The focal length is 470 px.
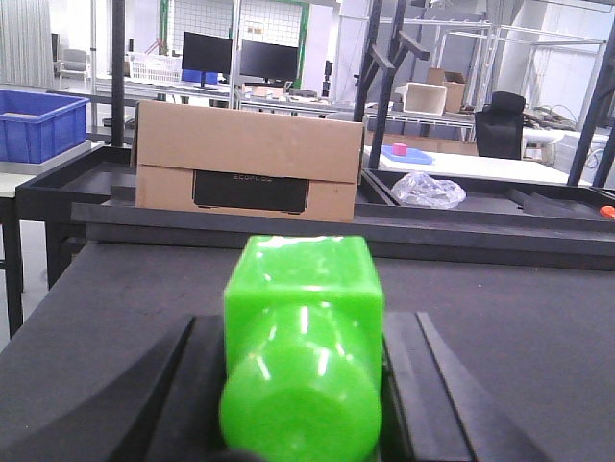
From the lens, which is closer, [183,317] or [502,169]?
[183,317]

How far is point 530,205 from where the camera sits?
1.798 m

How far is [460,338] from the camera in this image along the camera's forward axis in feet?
2.496

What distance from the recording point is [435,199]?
1.743 metres

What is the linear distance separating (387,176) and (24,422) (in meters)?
1.604

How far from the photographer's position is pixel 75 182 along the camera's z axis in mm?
1488

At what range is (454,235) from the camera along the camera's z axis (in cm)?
103.0

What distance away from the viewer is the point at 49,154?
1.463 meters

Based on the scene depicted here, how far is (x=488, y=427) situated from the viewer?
73 mm

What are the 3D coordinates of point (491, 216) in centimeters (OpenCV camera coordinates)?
(53.9, 1.7, 130.8)

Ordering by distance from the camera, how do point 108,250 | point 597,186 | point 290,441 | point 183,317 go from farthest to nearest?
point 597,186
point 108,250
point 183,317
point 290,441

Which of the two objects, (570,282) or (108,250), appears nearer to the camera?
(108,250)

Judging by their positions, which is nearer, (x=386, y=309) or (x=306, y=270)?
(x=306, y=270)

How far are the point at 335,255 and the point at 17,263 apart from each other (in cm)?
150.1

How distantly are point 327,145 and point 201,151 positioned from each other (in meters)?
0.254

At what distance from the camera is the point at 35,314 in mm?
697

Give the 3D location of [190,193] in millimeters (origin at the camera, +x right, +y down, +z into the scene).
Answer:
(-211, -32, 954)

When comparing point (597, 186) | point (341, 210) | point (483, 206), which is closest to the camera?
point (341, 210)

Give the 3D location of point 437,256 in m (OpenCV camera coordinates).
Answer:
(0.315, 0.103, 1.051)

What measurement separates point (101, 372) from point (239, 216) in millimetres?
431

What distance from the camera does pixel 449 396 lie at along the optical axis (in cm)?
8.1

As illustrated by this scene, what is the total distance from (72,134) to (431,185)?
4.192 ft

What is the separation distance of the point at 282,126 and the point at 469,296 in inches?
19.27
